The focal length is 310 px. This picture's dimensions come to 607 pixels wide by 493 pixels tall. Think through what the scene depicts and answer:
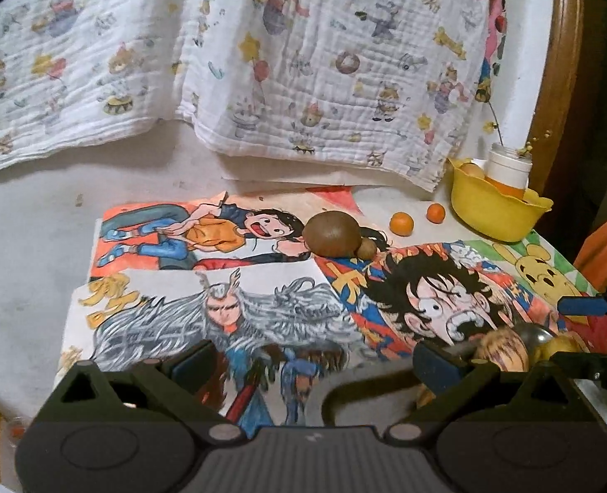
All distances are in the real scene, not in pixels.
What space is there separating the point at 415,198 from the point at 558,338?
0.406m

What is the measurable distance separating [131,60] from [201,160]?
0.173 metres

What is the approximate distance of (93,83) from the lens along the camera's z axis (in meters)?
0.255

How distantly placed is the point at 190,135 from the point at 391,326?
1.100 ft

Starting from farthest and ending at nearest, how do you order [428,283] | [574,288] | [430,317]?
[574,288] > [428,283] > [430,317]

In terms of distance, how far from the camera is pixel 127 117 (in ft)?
0.942

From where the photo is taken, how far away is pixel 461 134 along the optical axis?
1.618 feet

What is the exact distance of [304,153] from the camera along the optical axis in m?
0.405

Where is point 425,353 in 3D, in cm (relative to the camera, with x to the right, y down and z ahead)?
(5.2, 4.5, 11.9)

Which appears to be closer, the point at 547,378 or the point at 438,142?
the point at 547,378

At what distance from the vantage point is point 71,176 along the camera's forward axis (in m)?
0.320

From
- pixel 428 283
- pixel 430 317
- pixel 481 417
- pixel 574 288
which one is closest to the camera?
pixel 481 417

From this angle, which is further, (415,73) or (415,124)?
(415,124)

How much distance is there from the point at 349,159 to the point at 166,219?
27.3 centimetres

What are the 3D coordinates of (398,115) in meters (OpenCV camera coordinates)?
(0.145, -0.207, 0.434)

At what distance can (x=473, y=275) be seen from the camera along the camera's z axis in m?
0.377

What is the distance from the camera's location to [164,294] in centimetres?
25.6

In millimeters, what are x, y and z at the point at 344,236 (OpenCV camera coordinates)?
(46, -12, 345)

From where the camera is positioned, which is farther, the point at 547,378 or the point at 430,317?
the point at 430,317

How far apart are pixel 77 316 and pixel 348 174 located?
1.362ft

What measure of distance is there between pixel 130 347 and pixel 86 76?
30.8 centimetres

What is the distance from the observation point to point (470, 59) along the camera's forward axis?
39.6cm

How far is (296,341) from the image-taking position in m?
0.243
